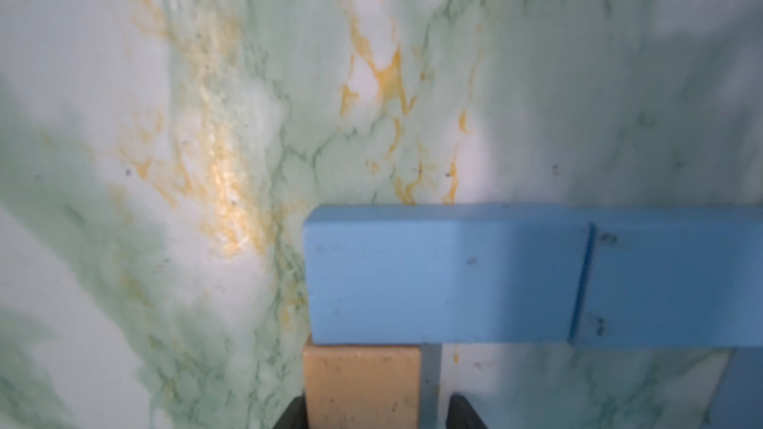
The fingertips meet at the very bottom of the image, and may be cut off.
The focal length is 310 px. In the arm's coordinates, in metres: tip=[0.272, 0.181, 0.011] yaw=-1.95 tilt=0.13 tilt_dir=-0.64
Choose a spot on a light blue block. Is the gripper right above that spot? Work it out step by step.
Light blue block: at (416, 273)
Going straight down, the gripper lands at: (372, 414)
Error right in the picture ~ 0.009 m
Error up in the picture ~ 0.050 m
Picture right, in the arm's axes = (cos(yaw), sin(yaw)) = (cos(-1.95), sin(-1.95)) = (-0.370, -0.929)
Picture up, in the arm's axes = (-sin(yaw), cos(yaw)) = (0.929, -0.370)
Move = error right * picture right + error up * picture up = 0.009 * (-0.370, -0.929) + 0.050 * (0.929, -0.370) = (0.043, -0.027) m
Goal = tip + move = (0.272, 0.181) + (0.043, -0.027) = (0.315, 0.154) m
Distance to move = sqrt(0.043**2 + (-0.027)**2) = 0.051 m
Lined up (within 0.02 m)? 0.051 >= 0.02, so no
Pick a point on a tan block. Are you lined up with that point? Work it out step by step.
Tan block: at (361, 381)
Going straight down, the gripper lands at: (372, 414)
Error right in the picture ~ -0.003 m
Error up in the picture ~ 0.024 m
Picture right, in the arm's axes = (cos(yaw), sin(yaw)) = (cos(-1.95), sin(-1.95)) = (-0.370, -0.929)
Picture up, in the arm's axes = (-sin(yaw), cos(yaw)) = (0.929, -0.370)
Move = error right * picture right + error up * picture up = -0.003 * (-0.370, -0.929) + 0.024 * (0.929, -0.370) = (0.023, -0.006) m
Goal = tip + move = (0.272, 0.181) + (0.023, -0.006) = (0.295, 0.175) m
Distance to move = sqrt(0.023**2 + (-0.006)**2) = 0.024 m
Lined up (within 0.02 m)? 0.024 >= 0.02, so no
